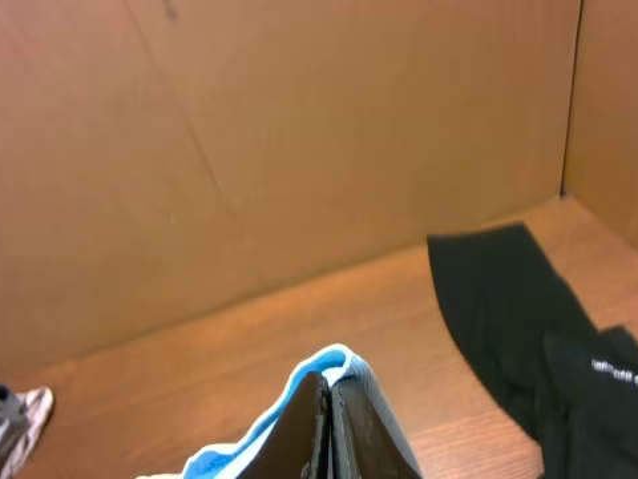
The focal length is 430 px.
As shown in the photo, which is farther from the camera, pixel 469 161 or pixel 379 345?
pixel 469 161

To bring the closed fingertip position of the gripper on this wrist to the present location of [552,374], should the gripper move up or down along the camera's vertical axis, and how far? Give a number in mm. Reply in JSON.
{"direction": "down", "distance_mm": 158}

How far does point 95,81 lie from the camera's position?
2.044 feet

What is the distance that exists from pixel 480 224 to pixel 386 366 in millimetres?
394

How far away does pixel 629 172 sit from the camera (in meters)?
0.689

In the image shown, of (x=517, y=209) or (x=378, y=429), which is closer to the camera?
(x=378, y=429)

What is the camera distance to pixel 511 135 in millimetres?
817

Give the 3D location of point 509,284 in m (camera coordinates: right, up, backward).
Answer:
(0.342, -0.080, -0.762)

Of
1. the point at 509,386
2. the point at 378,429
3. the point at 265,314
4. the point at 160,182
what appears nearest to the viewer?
the point at 378,429

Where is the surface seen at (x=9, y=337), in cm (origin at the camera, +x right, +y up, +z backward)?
(-61.6, -19.5, -86.7)

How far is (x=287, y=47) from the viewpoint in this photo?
64.8 centimetres

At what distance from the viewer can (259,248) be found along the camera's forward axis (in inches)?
34.26

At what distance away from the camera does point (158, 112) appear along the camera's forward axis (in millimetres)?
669

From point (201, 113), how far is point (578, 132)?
26.49 inches

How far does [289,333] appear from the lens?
827 mm

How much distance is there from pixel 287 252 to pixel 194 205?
213 mm

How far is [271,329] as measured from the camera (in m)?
0.844

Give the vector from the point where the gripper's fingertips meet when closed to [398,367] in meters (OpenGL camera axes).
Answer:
(0.129, -0.177, -0.613)

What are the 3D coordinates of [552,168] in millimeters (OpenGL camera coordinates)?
(487, 148, -882)

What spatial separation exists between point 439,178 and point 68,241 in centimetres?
69.6

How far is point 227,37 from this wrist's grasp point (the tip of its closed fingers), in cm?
63.5

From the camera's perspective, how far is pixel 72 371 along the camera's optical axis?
902mm

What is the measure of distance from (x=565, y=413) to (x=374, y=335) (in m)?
0.314

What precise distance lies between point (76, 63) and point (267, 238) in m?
0.427

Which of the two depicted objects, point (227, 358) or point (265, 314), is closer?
point (227, 358)

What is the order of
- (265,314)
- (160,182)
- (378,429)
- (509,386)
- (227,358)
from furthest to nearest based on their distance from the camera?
(265,314) > (227,358) > (160,182) > (509,386) > (378,429)

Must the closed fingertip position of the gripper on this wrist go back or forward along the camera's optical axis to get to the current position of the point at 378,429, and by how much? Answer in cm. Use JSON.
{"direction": "back", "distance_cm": 2.9}
